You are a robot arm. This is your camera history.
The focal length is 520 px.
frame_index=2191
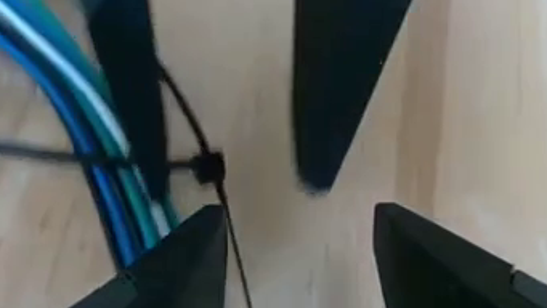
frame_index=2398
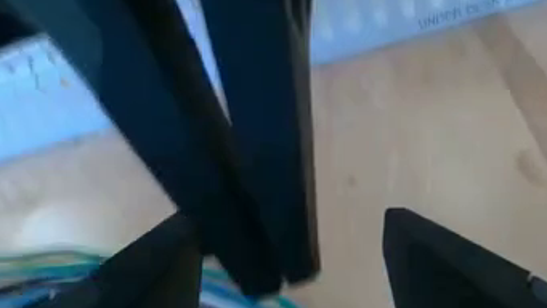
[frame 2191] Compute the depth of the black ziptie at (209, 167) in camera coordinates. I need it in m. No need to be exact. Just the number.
0.13
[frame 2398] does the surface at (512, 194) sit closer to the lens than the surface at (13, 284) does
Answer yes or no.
yes
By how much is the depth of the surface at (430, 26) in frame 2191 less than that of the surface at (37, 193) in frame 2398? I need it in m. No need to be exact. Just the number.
0.10
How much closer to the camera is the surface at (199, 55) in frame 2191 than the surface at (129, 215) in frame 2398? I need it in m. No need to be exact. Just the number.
0.08
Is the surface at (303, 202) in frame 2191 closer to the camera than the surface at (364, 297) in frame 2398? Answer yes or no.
yes
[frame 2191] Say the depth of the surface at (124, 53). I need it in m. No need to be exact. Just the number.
0.08
